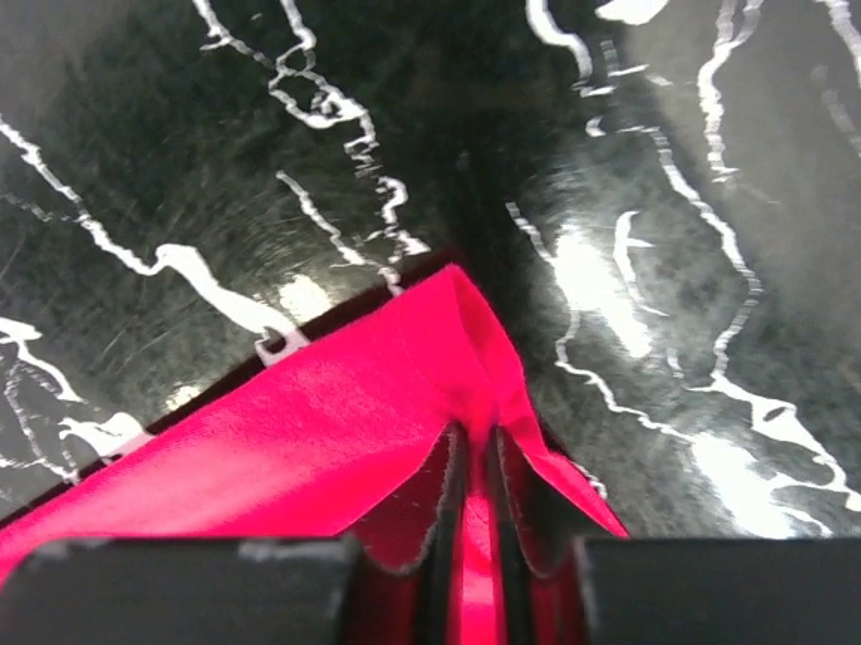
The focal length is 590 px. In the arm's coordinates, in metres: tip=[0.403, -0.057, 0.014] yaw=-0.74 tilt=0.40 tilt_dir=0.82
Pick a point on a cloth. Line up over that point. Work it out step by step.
Cloth: pixel (300, 450)
Where the gripper would land: (475, 434)
Gap right in the image ≈ -0.046 m
Gap up in the image ≈ -0.006 m
Image right, in the arm's axes = (cos(yaw), sin(yaw)) = (cos(-0.74), sin(-0.74)) = (0.738, -0.674)
Image up, in the arm's axes = (-sin(yaw), cos(yaw)) = (0.674, 0.738)
Move = gap right × image right + gap up × image up = -0.046 × (0.738, -0.674) + (-0.006) × (0.674, 0.738) = (-0.038, 0.027) m
Goal = tip + move = (0.403, -0.057) + (-0.038, 0.027) = (0.365, -0.030) m
Length of the move = √((-0.038)² + 0.027²) = 0.047 m
Lined up to begin with (within 0.02 m)? 0.047 ≥ 0.02, so no
